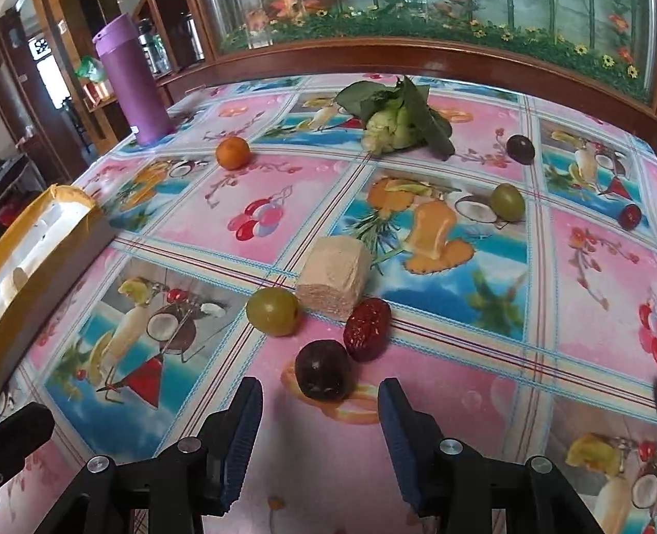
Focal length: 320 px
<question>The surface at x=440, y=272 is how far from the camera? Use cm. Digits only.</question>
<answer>16.7</answer>
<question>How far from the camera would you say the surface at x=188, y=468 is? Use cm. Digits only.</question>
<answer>6.2</answer>
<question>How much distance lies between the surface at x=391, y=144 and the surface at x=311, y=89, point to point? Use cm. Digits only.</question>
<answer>20.0</answer>
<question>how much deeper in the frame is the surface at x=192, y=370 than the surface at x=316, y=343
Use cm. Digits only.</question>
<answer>2.1</answer>
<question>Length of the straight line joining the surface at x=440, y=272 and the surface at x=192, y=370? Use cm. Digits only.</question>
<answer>14.2</answer>
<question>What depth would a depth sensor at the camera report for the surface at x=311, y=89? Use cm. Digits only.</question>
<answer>37.2</answer>
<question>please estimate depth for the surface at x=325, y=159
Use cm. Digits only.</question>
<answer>26.5</answer>
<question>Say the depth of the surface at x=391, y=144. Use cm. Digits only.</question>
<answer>24.3</answer>
